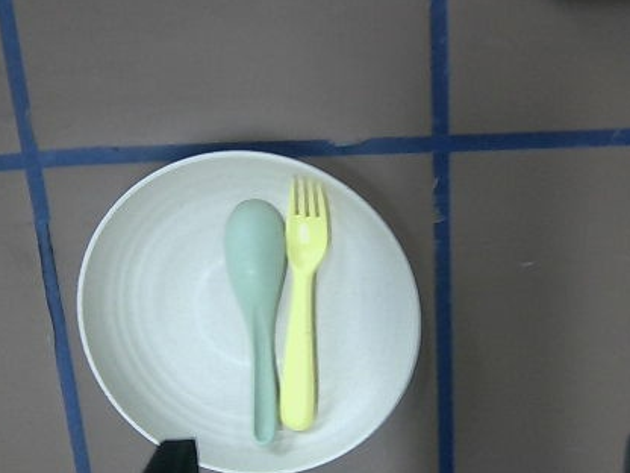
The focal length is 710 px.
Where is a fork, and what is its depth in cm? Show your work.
Pixel: (308, 223)
Edge pixels: (300, 429), (308, 179)
Size in pixels = √((308 - 300)² + (429 - 179)²) = 250 px
True size ≈ 15.4 cm
Depth = focal length · true size / size in pixels = 710 · 15.4 / 250 = 43.7 cm
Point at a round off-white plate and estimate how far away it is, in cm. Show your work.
Pixel: (159, 319)
Edge pixels: (95, 235), (405, 390)
Size in pixels = √((405 - 95)² + (390 - 235)²) = 347 px
True size ≈ 20.2 cm
Depth = focal length · true size / size in pixels = 710 · 20.2 / 347 = 41.3 cm
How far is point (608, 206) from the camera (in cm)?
41.5
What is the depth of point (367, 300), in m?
0.433
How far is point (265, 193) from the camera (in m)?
0.414
